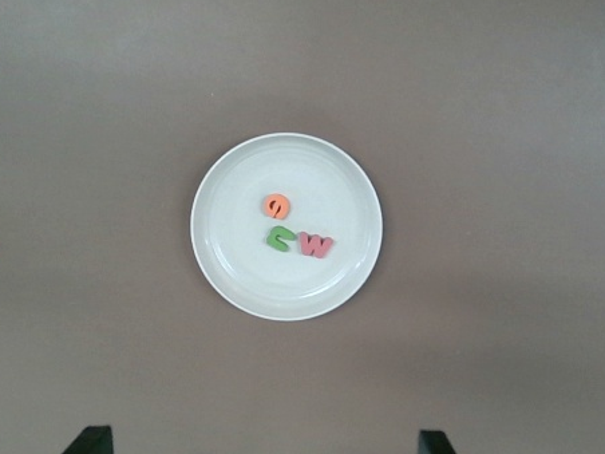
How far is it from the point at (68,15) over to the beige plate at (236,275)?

Around 12.3 inches

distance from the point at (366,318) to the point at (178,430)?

Around 10.5 inches

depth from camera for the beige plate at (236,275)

Around 22.3 inches

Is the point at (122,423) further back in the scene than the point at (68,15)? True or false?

True

